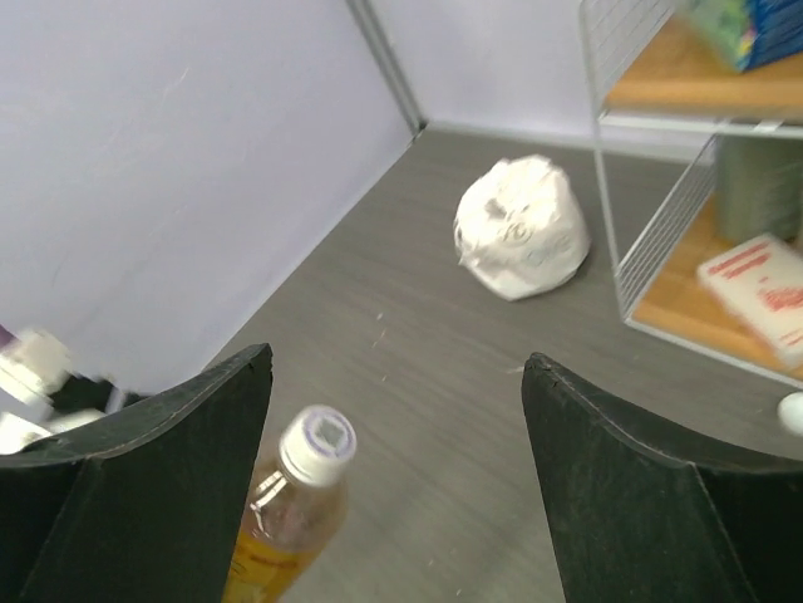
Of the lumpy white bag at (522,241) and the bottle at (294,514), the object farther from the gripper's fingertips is the lumpy white bag.
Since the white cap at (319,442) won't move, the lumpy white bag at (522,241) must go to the left in the image to meet it.
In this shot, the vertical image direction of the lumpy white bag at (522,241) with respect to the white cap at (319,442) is up.
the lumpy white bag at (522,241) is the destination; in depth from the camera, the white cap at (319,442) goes farther
